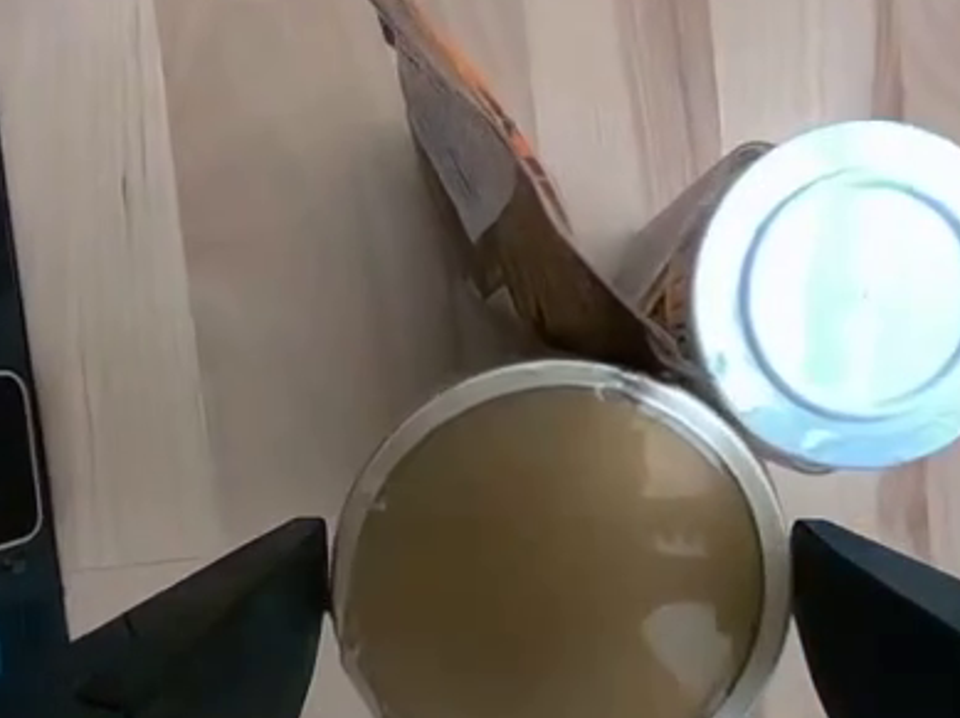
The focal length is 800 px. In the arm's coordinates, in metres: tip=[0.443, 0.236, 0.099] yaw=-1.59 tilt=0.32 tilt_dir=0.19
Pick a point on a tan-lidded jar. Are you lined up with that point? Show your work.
Tan-lidded jar: pixel (563, 568)
Spot straight below the gripper: (560, 548)
Gap right in the picture ≈ 0.000 m
Gap up in the picture ≈ 0.000 m
Picture right, in the arm's axes = (cos(yaw), sin(yaw)) = (cos(-1.59), sin(-1.59)) = (-0.019, -1.000)
Picture up, in the arm's axes = (-sin(yaw), cos(yaw)) = (1.000, -0.019)
Move = gap right * picture right + gap up * picture up = 0.000 * (-0.019, -1.000) + 0.000 * (1.000, -0.019) = (0.000, 0.000) m
New position = tip + move = (0.443, 0.236) + (0.000, 0.000) = (0.443, 0.236) m
Length of the move = sqrt(0.000^2 + 0.000^2) = 0.000 m
Lined up (within 0.02 m)? 0.000 < 0.02, so yes
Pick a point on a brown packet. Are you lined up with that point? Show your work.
Brown packet: pixel (591, 334)
Spot straight below the gripper: (560, 548)
Gap right in the picture ≈ 0.004 m
Gap up in the picture ≈ 0.029 m
Picture right, in the arm's axes = (cos(yaw), sin(yaw)) = (cos(-1.59), sin(-1.59)) = (-0.019, -1.000)
Picture up, in the arm's axes = (-sin(yaw), cos(yaw)) = (1.000, -0.019)
Move = gap right * picture right + gap up * picture up = 0.004 * (-0.019, -1.000) + 0.029 * (1.000, -0.019) = (0.029, -0.005) m
New position = tip + move = (0.443, 0.236) + (0.029, -0.005) = (0.472, 0.231) m
Length of the move = sqrt(0.029^2 + (-0.005)^2) = 0.029 m
Lined up (within 0.02 m)? 0.029 >= 0.02, so no
